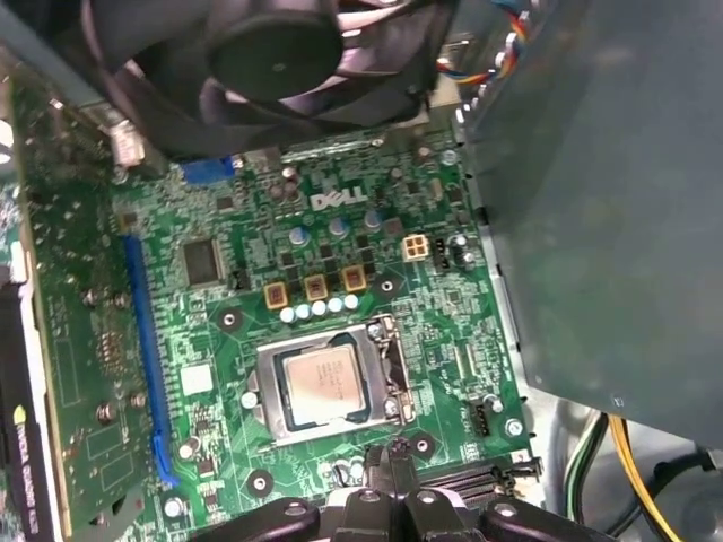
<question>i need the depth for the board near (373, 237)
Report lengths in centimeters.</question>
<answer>21.6 cm</answer>
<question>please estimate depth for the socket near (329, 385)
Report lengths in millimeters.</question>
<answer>202 mm</answer>
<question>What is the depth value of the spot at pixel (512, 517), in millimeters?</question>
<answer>92 mm</answer>
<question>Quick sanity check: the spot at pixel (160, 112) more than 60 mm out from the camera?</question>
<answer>Yes</answer>
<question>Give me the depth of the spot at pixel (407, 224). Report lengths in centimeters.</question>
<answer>21.8 cm</answer>
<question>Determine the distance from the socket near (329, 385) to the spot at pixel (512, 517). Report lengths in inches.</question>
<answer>4.7 in</answer>
